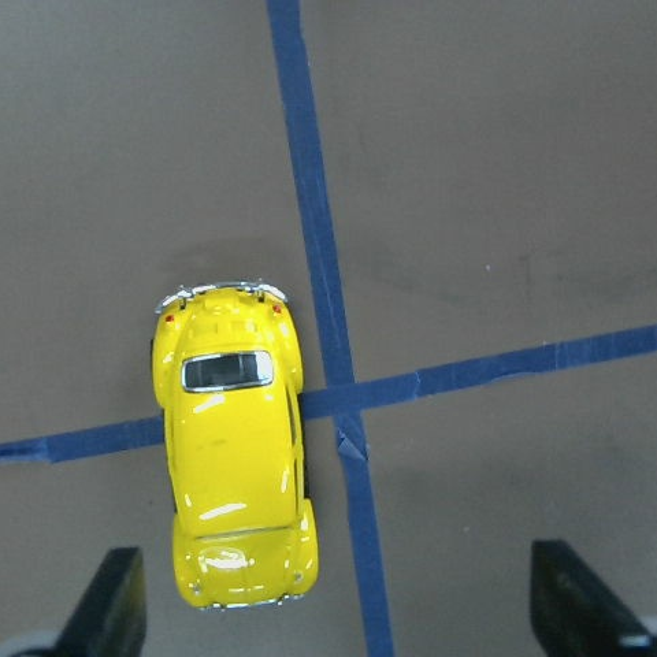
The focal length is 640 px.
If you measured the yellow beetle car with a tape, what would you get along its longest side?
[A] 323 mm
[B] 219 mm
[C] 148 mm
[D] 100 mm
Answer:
[D]
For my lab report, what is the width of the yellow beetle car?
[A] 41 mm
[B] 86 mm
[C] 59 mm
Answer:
[A]
